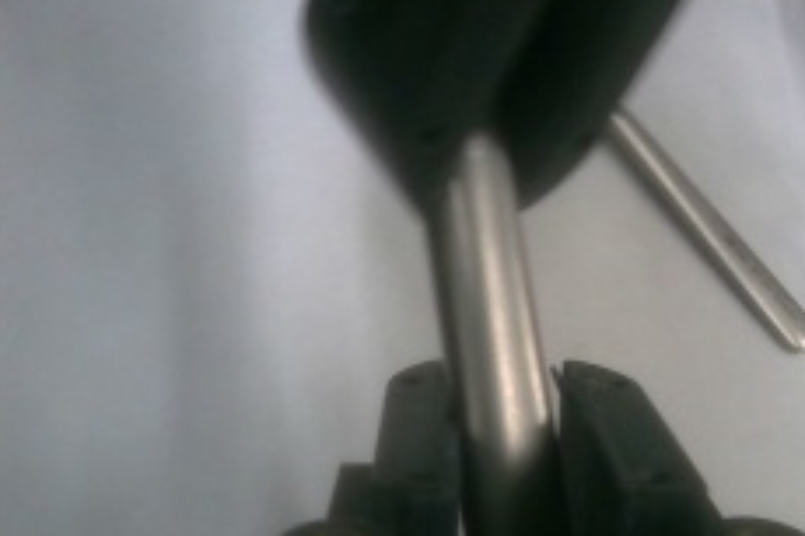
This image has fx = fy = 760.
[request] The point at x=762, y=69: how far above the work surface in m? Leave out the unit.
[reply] 0.000
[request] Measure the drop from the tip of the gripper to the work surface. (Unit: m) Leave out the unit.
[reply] 0.035
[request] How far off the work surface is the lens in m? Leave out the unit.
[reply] 0.129
